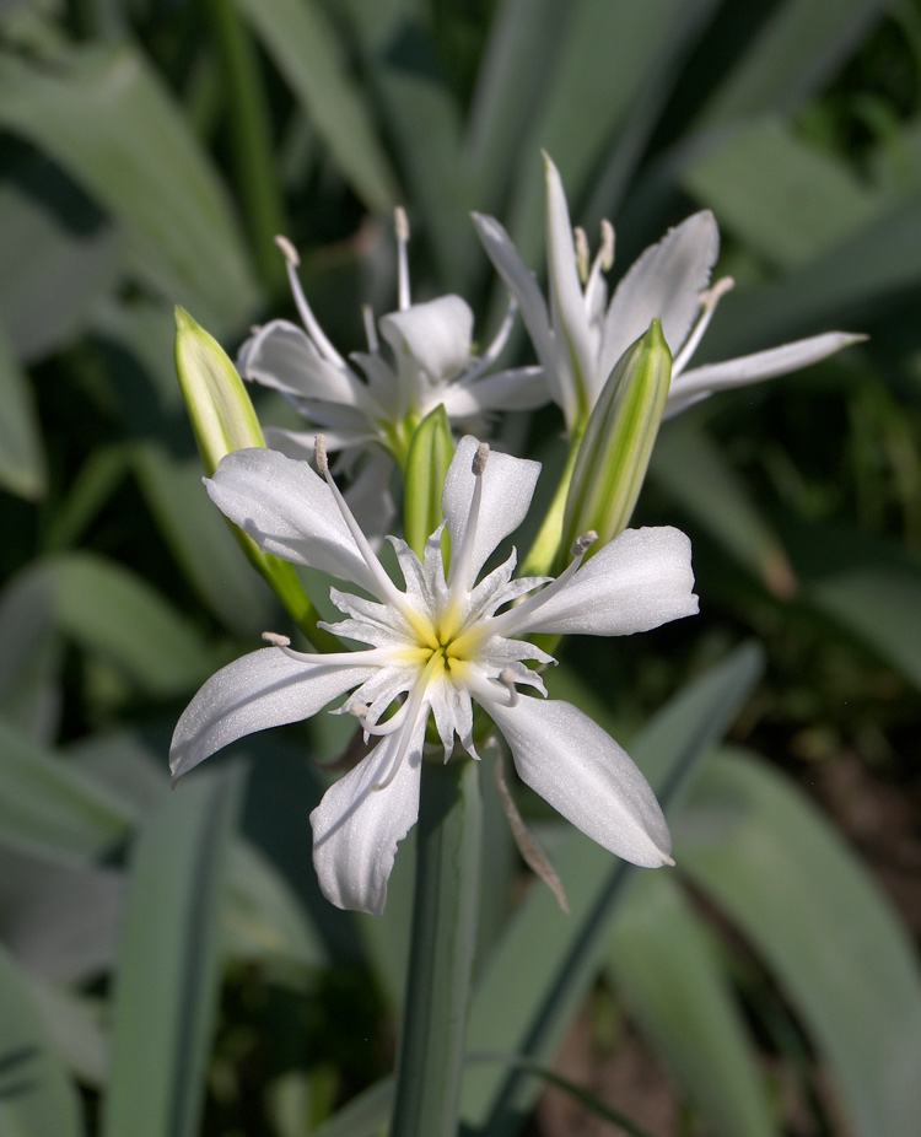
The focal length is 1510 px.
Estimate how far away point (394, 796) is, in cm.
20.5
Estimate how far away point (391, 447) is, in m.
0.263
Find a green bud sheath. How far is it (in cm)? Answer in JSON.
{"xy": [227, 435], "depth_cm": 22.3}
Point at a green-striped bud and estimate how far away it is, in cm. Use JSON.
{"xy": [619, 440], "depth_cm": 21.8}
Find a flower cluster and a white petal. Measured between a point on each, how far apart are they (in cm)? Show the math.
Flower cluster: at (472, 504), depth ≈ 21.5 cm
White petal: at (569, 290), depth ≈ 24.4 cm
Difference in the image plane ≈ 3.9 cm
Depth difference = 24.4 - 21.5 = 2.9 cm
Straight-line distance = sqrt(difference in the image plane^2 + depth difference^2) = sqrt(3.9^2 + 2.9^2) = 4.9 cm
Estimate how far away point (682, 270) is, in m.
0.253
